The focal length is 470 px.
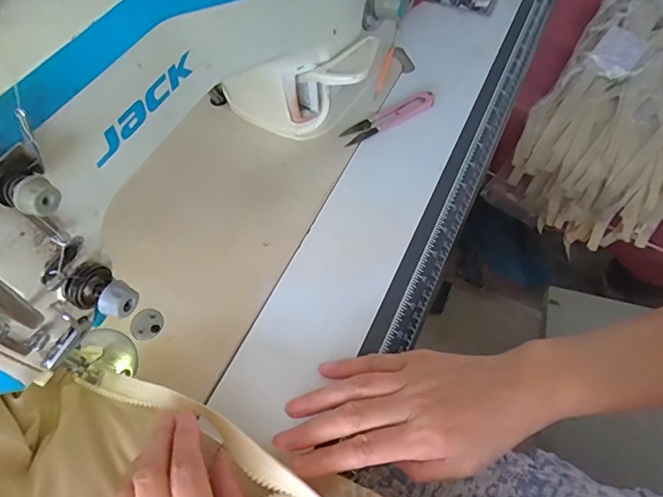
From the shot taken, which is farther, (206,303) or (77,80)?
(206,303)

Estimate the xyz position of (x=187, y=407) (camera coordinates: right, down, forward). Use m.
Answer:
(-0.093, 0.103, 0.308)

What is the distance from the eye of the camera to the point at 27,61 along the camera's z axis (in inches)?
7.33

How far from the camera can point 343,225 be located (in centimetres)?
40.0

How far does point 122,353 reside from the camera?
0.351m

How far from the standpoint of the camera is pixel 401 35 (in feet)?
1.704

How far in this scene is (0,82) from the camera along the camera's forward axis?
0.594 ft

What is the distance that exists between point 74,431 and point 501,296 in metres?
0.946

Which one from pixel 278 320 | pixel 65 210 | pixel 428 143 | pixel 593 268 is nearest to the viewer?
pixel 65 210

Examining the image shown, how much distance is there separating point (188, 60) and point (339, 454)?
0.787 feet

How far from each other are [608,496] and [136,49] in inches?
19.63

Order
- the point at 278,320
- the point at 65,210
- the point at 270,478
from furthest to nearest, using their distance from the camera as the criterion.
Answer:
the point at 278,320 > the point at 270,478 > the point at 65,210

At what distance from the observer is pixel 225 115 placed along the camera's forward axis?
1.559 ft

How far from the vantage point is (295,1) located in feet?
0.968

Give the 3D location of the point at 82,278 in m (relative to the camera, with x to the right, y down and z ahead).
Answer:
(-0.125, 0.015, 0.238)

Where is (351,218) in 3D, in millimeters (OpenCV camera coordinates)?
(17, -25, 404)

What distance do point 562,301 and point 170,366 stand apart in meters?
0.528

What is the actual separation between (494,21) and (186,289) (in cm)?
43.8

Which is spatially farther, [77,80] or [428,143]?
[428,143]

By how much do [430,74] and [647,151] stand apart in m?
0.350

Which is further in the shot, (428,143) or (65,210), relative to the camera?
(428,143)

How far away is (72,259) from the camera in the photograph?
0.236 metres

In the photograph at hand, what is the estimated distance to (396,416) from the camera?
0.290 m
